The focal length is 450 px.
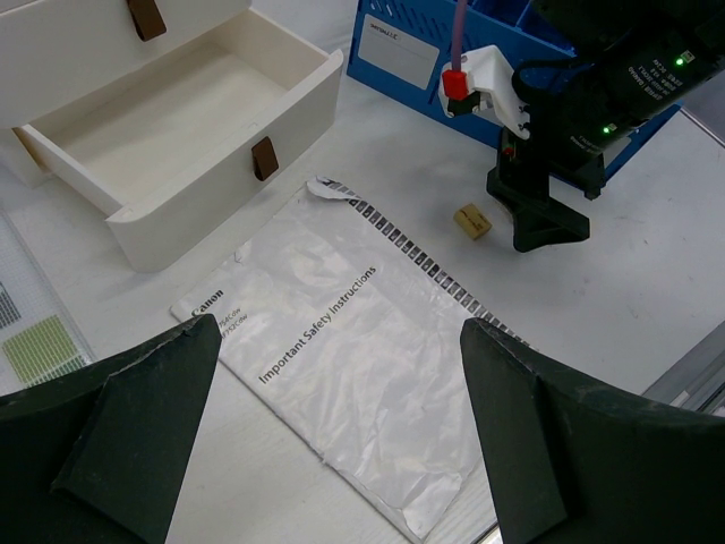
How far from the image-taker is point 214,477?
1.012ft

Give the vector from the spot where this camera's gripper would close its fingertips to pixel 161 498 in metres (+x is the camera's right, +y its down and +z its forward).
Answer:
(-0.042, 0.038, -0.040)

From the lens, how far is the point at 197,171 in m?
0.334

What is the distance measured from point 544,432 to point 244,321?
30.3 cm

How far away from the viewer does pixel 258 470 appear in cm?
31.5

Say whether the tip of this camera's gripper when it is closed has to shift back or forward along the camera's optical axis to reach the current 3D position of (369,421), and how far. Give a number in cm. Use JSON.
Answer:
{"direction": "forward", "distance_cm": 18.9}

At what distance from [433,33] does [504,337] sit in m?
0.408

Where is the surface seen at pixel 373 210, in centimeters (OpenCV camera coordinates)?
(1.7, -5.8, 39.2)

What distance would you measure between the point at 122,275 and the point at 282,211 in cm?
14.4

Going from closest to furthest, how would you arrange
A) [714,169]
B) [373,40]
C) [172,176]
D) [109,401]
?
[109,401]
[172,176]
[373,40]
[714,169]

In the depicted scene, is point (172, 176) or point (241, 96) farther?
point (241, 96)

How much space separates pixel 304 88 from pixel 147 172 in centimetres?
16.5

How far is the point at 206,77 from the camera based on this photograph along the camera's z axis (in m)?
0.478

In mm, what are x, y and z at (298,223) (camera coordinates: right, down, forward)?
(-49, -46, 395)

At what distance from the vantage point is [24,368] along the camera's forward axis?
0.319 meters

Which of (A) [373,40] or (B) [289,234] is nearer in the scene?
(B) [289,234]

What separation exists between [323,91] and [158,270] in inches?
8.73

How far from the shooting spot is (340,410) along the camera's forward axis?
1.114 feet

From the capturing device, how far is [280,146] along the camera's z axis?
1.338 ft

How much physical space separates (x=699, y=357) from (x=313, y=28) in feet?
1.840

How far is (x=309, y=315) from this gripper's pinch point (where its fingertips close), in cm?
22.2

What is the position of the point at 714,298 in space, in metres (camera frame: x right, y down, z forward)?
(0.372, 0.023, 0.454)

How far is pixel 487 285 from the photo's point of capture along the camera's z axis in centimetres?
41.8

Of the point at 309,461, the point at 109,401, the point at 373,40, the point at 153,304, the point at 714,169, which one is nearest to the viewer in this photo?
the point at 109,401

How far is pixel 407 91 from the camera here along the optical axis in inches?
19.73

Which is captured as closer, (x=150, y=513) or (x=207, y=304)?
(x=150, y=513)

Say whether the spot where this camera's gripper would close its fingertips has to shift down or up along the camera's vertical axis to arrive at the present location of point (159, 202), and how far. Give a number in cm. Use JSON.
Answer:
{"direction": "up", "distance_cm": 7.0}
